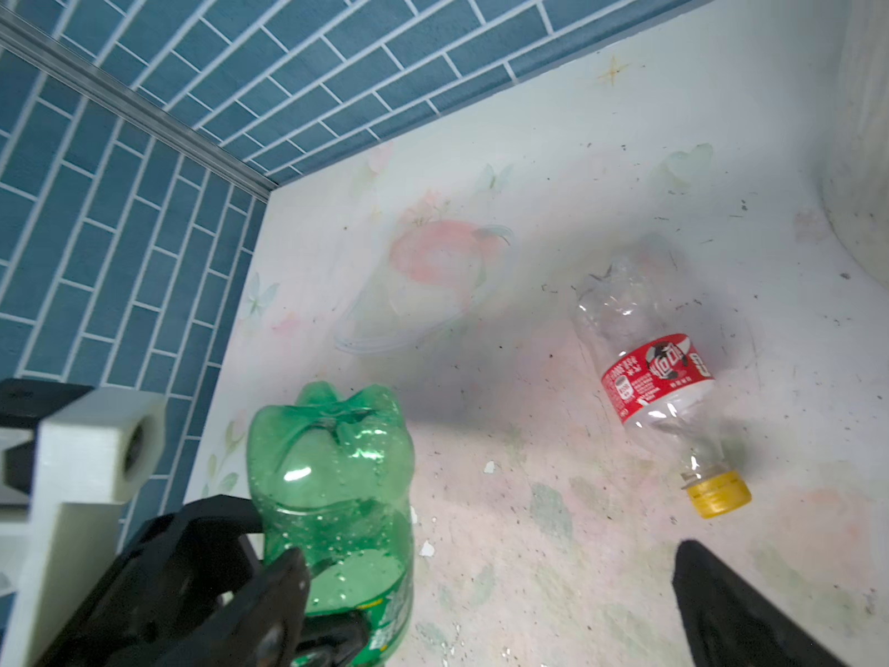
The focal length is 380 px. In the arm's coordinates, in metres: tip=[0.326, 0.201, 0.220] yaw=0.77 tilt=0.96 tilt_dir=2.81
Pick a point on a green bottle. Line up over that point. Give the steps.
Green bottle: pixel (331, 450)
Going straight down, the gripper lands at: (647, 523)
Offset right in the image ~ -0.063 m
Offset up in the image ~ 0.030 m
Image right, in the arm's axes = (cos(yaw), sin(yaw)) = (cos(0.77), sin(0.77)) = (0.718, 0.696)
Image up, in the arm's axes = (-sin(yaw), cos(yaw)) = (-0.696, 0.718)
Move = offset right * image right + offset up * image up = -0.063 * (0.718, 0.696) + 0.030 * (-0.696, 0.718) = (-0.066, -0.022) m
Goal = tip + move = (0.326, 0.201) + (-0.066, -0.022) = (0.260, 0.179) m
Distance to move = sqrt((-0.066)**2 + (-0.022)**2) = 0.070 m
Lined up before the move (within 0.02 m)? 0.070 >= 0.02, so no
